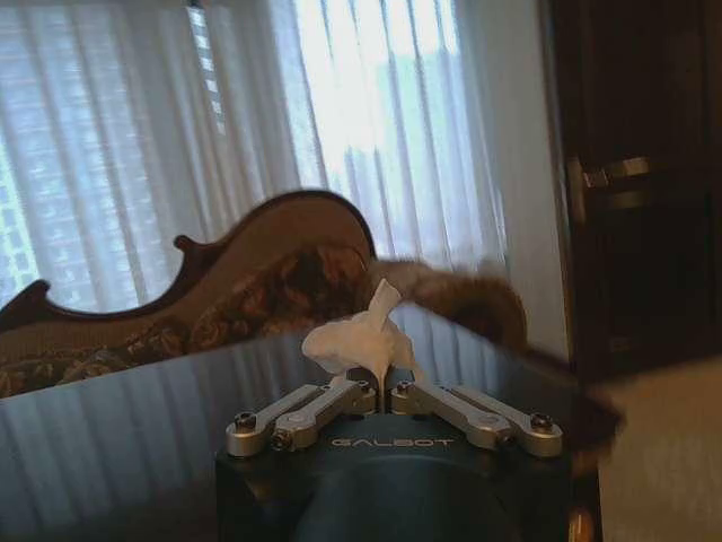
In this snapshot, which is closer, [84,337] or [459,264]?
[84,337]

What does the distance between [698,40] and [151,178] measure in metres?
2.538

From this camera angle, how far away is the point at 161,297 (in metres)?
1.808

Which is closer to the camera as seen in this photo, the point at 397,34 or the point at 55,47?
the point at 55,47

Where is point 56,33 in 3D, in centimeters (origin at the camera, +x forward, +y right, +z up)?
(210.2, -144.7, 116.2)

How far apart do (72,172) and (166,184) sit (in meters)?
0.439

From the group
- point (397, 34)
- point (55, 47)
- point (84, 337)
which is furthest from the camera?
point (397, 34)

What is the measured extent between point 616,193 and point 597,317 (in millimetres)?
536

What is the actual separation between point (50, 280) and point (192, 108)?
3.727 feet

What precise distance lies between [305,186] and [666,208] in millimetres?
1754

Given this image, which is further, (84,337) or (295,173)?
(295,173)

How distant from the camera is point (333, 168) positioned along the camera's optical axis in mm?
2563

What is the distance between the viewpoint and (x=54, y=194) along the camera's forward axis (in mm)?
2171

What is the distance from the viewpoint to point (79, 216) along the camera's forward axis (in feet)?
7.257

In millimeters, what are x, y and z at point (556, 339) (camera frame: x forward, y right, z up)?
(2127, 965, -314)

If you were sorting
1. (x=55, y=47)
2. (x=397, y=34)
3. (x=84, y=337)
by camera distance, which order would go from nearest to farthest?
(x=84, y=337)
(x=55, y=47)
(x=397, y=34)

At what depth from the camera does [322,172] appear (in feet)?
8.356

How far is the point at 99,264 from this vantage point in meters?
2.263

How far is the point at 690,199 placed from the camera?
185.4 centimetres

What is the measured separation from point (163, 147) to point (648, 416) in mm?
2519

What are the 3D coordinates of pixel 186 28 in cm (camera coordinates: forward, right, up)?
(227.3, -88.8, 128.0)

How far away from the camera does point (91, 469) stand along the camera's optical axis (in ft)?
1.207

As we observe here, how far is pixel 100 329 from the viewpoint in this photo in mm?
1698
